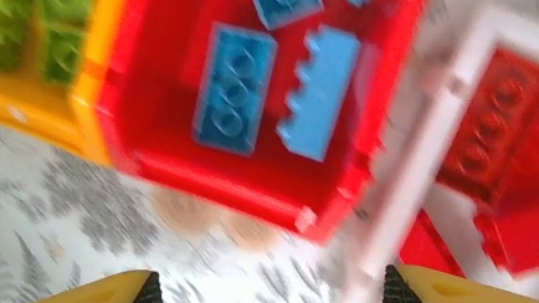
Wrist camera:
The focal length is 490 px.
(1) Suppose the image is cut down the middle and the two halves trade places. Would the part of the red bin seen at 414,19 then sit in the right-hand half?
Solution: No.
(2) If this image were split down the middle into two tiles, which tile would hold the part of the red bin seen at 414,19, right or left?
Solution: Right.
